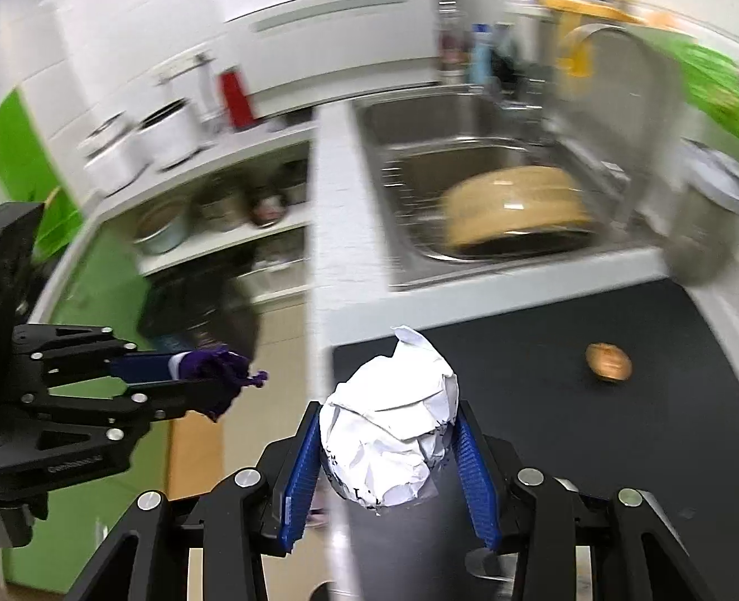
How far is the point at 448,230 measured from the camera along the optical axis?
42.0 cm

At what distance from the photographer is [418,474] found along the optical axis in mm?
96

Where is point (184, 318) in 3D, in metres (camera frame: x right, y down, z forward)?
(-0.665, 0.052, 1.107)

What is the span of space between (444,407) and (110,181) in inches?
57.53

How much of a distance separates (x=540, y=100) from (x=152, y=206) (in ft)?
5.131

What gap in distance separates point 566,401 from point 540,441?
4.6cm

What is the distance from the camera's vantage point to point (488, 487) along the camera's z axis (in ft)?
0.230

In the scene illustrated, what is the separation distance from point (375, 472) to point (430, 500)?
0.168m

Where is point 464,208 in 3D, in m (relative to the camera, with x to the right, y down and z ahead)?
(0.110, -0.109, 0.384)

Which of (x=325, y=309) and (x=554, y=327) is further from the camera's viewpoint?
(x=325, y=309)

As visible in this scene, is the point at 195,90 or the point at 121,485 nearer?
the point at 121,485

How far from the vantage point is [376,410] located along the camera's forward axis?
0.336 feet

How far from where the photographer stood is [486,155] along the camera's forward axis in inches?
23.41

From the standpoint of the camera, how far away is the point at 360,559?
0.204m

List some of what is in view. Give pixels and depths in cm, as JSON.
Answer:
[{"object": "crumpled white paper ball", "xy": [392, 430], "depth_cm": 9.9}]

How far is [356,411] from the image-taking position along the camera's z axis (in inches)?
4.11

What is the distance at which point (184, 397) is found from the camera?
0.498 feet

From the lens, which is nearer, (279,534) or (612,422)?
(279,534)
